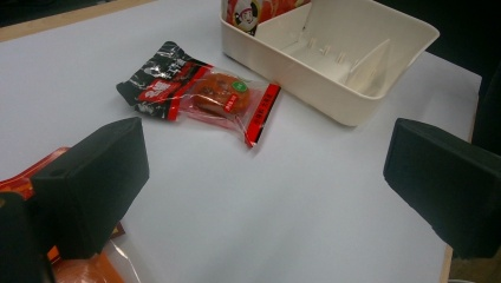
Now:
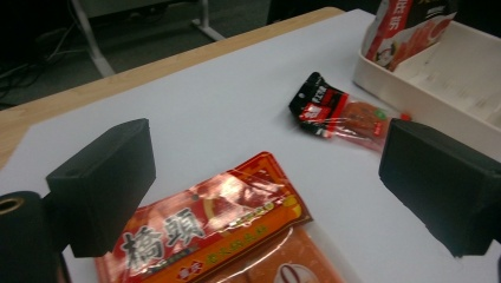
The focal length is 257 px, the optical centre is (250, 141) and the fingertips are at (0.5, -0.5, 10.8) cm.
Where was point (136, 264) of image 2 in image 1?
out of view
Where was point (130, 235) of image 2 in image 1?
out of view
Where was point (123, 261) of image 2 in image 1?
out of view
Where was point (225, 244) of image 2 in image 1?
out of view
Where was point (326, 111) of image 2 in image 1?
[174, 87]
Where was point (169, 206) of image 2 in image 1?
out of view
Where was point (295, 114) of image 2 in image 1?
[128, 96]
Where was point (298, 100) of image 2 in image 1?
[137, 77]
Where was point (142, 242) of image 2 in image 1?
out of view
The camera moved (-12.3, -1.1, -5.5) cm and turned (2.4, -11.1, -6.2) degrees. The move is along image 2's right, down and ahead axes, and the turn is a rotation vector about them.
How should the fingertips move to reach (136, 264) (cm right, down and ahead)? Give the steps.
Same point in image 1: out of view, so can't triangulate
Estimated depth ≈ 20.6 cm
Right of the camera ≈ -9.2 cm
Down from the camera ≈ 10.0 cm
From the fingertips = (right, down, depth) - fingertips = (-9.2, 10.0, 20.6) - (0.5, -0.5, 10.8) = (-9.7, 10.5, 9.8) cm
Would closing now pinch that exact spot? no
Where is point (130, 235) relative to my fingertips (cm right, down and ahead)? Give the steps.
Same point in image 1: out of view, so can't triangulate
Estimated depth ≈ 21.8 cm
Right of the camera = (x - centre x) * depth / focal length = (130 - 250) * 21.8 / 257 = -10.2 cm
Down from the camera = (y - centre y) * depth / focal length = (235 - 141) * 21.8 / 257 = 8.0 cm
From the fingertips = (right, down, depth) - fingertips = (-10.2, 8.0, 21.8) - (0.5, -0.5, 10.8) = (-10.7, 8.5, 11.0) cm
Would closing now pinch that exact spot? no
